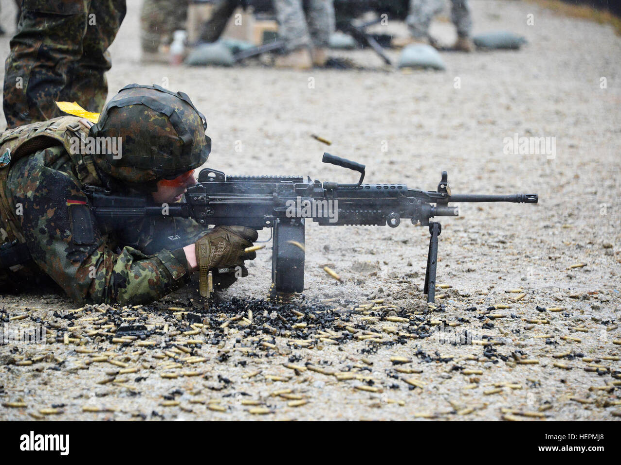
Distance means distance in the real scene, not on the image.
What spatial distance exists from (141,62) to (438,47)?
771 cm

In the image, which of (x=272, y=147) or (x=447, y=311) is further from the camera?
(x=272, y=147)

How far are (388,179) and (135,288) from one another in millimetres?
4158

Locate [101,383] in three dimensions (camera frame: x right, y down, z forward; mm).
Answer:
(-1078, 780, 3368)

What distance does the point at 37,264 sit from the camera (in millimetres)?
4215

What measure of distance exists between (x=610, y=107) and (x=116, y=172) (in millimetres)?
9985

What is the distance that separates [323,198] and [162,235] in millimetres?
1153

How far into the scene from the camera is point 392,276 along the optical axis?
5.10m

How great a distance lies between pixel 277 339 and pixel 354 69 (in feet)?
36.8

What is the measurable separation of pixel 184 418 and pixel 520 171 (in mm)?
6301

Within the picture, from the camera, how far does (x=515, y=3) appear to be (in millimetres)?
25873

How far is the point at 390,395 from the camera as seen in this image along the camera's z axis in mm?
3319

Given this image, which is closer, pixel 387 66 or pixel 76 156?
pixel 76 156

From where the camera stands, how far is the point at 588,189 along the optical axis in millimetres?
7489

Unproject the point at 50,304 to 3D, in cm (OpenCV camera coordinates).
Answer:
(-174, 48, 435)

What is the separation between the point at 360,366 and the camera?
3.60 m

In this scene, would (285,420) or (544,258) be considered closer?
(285,420)

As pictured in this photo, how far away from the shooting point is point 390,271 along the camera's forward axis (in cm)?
526

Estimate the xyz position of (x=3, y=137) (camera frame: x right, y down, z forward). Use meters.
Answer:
(-1.98, -0.61, 4.20)

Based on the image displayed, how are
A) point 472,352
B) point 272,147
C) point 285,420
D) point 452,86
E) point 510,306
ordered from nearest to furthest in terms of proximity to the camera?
point 285,420 < point 472,352 < point 510,306 < point 272,147 < point 452,86

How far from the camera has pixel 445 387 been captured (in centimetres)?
340

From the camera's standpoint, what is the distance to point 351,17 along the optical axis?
51.0ft

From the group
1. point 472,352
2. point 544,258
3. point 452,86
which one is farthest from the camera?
point 452,86
